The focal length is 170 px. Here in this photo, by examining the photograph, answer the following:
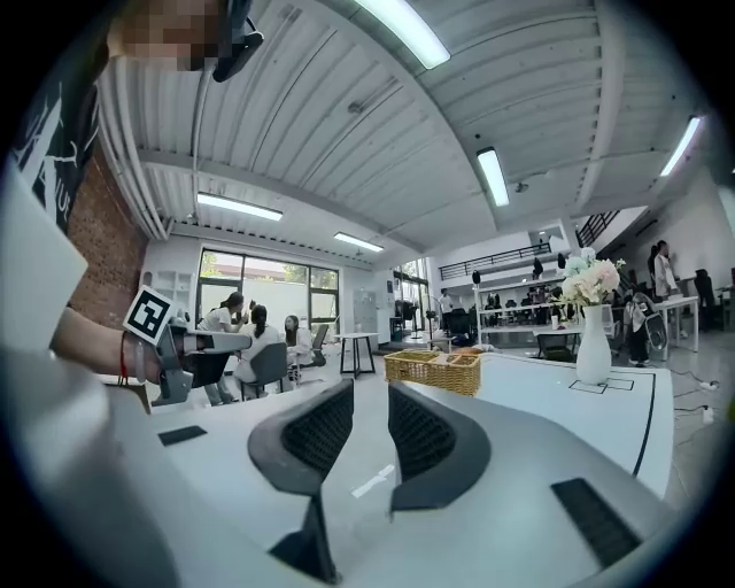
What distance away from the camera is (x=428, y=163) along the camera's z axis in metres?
1.872

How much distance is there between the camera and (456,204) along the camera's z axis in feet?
8.943

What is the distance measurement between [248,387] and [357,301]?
3.433 meters

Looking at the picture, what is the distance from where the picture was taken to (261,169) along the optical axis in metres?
1.722

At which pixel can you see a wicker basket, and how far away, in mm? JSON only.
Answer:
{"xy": [433, 366], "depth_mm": 457}

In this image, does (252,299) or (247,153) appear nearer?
(247,153)

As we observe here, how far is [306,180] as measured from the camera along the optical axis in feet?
6.789

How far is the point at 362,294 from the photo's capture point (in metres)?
4.849

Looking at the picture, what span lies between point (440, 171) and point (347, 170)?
1.267 meters

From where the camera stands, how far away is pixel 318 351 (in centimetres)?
252.3

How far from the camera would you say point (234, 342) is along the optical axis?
23.3 centimetres

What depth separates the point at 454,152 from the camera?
165.2 centimetres

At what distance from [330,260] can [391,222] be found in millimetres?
2096

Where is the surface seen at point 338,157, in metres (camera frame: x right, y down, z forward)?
(-0.405, -1.680, 1.759)

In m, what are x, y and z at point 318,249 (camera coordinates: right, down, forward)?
(-1.410, -1.235, 4.430)

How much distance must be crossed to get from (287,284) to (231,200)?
2650 millimetres

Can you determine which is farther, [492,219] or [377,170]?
[492,219]

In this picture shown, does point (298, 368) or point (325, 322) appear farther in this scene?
point (325, 322)
